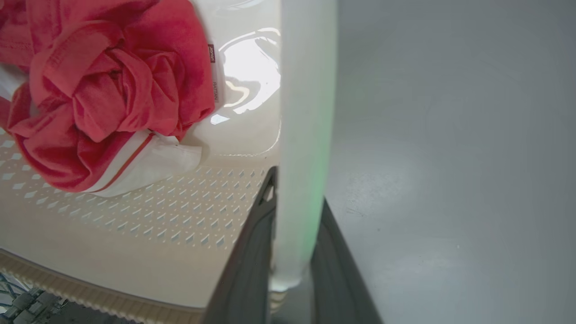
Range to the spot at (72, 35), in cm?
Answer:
I'd estimate 15.8 cm.
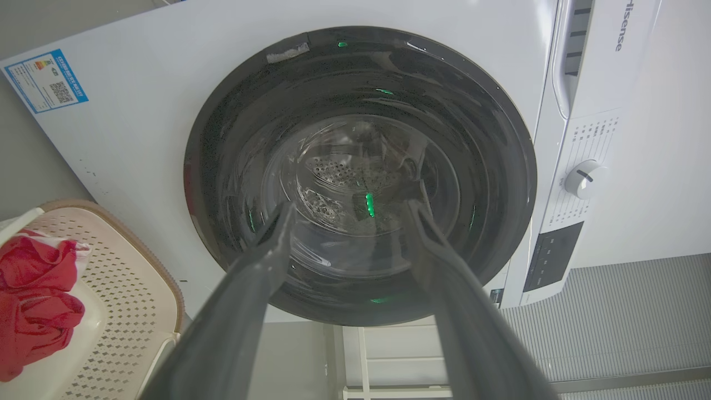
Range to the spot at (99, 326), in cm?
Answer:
I'd estimate 46.2 cm.
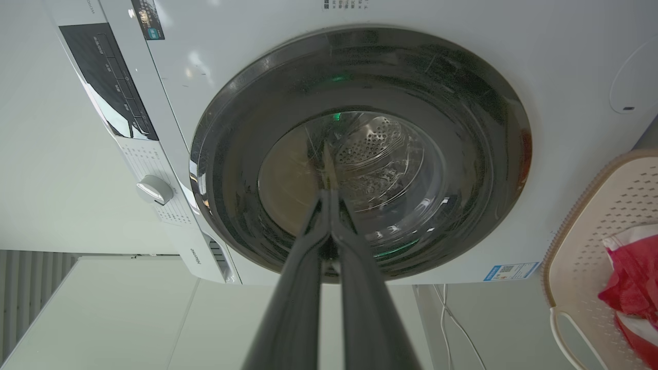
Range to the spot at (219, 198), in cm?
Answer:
I'd estimate 38.5 cm.
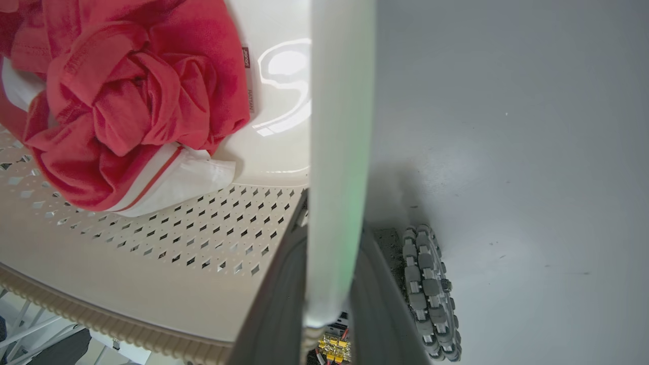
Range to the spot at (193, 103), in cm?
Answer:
I'd estimate 18.2 cm.
